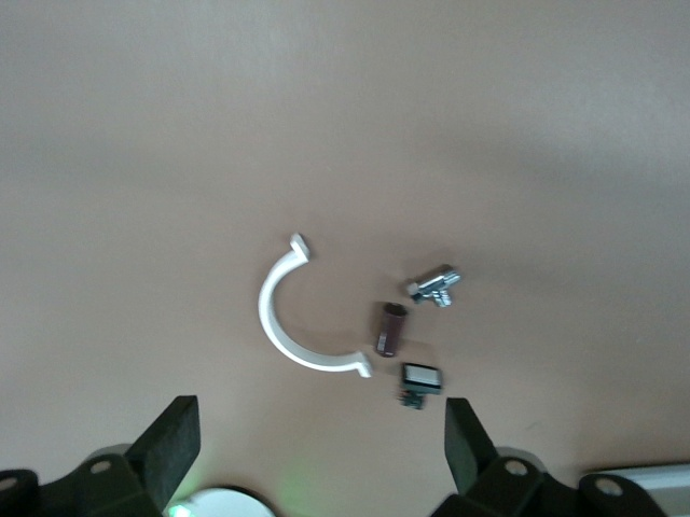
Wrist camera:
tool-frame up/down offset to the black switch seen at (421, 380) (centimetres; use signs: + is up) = -11.4
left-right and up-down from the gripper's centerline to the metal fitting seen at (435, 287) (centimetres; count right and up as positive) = (+10.8, +0.8)
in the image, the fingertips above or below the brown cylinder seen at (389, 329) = below
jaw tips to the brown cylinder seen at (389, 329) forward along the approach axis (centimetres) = 32.5
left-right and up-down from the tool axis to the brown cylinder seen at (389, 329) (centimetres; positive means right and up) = (+5.8, -4.4)
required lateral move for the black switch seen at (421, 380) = right
